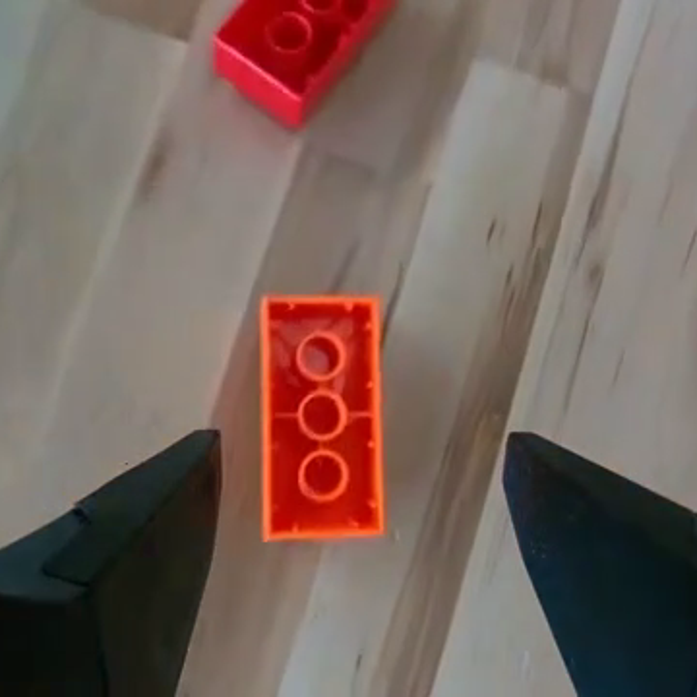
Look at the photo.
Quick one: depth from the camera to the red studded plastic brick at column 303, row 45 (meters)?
0.180 meters.
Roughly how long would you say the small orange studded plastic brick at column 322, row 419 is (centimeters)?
6.5 centimeters.
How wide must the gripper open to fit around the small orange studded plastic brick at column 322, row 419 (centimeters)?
3.2 centimeters.
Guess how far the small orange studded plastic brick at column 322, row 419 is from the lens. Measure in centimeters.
17.2 centimeters.
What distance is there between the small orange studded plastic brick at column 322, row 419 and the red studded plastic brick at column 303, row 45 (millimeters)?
107 millimeters.
